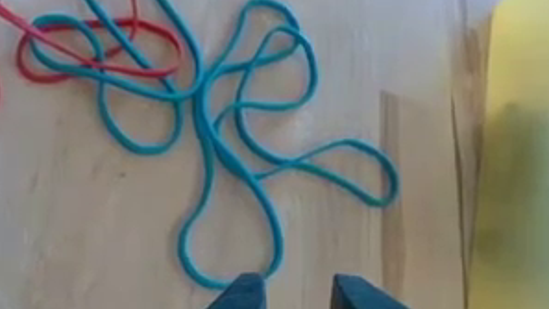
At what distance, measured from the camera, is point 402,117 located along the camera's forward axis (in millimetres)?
289

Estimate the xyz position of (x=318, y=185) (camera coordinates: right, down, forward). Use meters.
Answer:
(0.018, 0.013, 0.249)

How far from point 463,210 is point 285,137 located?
9.4cm

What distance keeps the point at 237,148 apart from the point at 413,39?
0.128 m

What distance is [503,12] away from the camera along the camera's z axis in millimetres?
343

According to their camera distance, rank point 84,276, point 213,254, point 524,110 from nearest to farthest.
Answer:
point 84,276
point 213,254
point 524,110

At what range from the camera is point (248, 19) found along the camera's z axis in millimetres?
268

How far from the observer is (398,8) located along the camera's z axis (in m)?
0.319

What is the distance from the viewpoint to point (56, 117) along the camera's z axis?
209 mm

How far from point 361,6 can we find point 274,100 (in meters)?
0.083

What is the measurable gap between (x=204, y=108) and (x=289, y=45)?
59mm

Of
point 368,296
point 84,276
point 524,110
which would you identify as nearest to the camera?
point 368,296

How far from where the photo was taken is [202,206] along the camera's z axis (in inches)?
8.63

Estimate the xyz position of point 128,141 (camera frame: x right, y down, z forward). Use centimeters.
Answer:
(-5.2, -0.4, 21.6)

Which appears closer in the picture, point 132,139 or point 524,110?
point 132,139

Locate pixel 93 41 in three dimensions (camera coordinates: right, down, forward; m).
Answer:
(-0.068, -0.042, 0.226)

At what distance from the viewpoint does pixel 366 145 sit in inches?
10.58

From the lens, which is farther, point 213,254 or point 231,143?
point 231,143

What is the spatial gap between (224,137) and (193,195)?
0.094ft

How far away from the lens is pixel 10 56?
0.688ft

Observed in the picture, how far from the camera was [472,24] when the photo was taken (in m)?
0.344

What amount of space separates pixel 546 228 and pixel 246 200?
4.58 inches

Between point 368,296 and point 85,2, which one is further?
point 85,2
